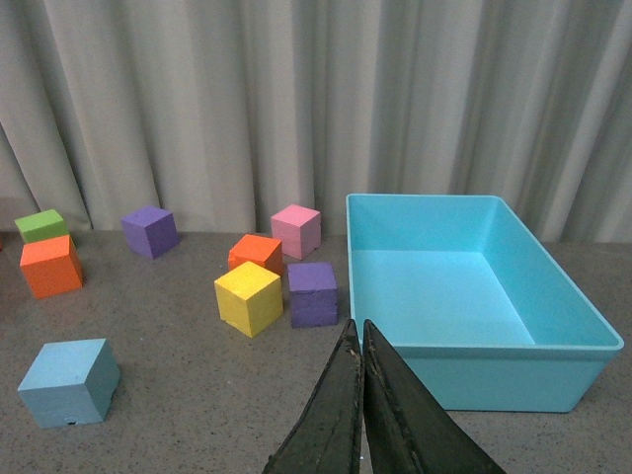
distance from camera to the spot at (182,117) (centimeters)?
62.5 cm

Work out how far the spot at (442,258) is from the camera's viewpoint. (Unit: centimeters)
64.0 cm

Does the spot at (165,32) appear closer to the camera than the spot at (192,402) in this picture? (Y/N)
N

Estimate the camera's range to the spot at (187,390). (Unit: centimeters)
42.0 cm

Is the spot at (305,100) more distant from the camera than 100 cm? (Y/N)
N

